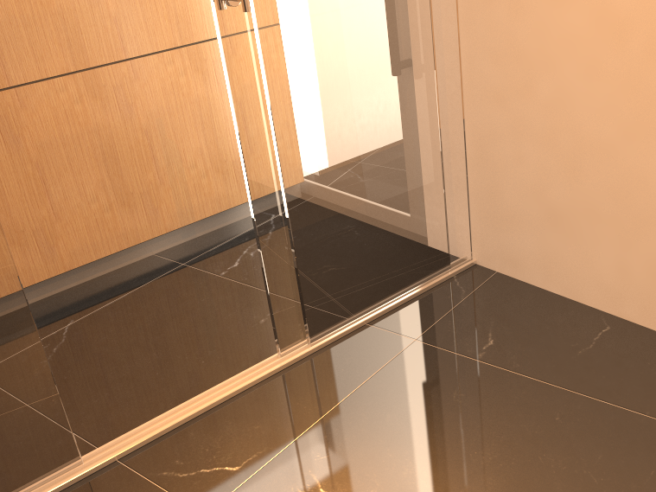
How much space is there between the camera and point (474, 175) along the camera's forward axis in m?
3.06

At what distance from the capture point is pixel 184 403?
258 cm

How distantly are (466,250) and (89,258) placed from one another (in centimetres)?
169

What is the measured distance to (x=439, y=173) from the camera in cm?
297

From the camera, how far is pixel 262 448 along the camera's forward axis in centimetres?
235

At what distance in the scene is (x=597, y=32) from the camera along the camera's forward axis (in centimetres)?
238

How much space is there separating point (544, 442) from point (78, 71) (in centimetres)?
238

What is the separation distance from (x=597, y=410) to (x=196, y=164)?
2.22m

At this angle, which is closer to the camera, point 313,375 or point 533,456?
point 533,456

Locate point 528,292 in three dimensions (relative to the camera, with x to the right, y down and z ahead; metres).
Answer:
(0.78, 0.18, 2.96)

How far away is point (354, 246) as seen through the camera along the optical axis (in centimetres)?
280

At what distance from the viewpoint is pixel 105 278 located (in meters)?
3.59

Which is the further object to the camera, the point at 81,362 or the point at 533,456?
the point at 81,362

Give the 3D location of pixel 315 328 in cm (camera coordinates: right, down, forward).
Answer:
(-4, 30, 278)

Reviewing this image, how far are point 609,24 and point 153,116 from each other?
2046mm

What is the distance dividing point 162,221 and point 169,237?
13cm

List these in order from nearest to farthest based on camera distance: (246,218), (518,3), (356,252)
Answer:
(518,3) → (356,252) → (246,218)

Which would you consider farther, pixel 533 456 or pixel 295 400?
pixel 295 400

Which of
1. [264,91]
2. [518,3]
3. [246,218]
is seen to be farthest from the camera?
[246,218]

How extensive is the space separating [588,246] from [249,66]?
1.35 metres

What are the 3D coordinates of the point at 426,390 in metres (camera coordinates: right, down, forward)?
(0.32, 0.47, 2.50)

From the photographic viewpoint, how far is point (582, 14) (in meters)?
2.40

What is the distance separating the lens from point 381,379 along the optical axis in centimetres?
259
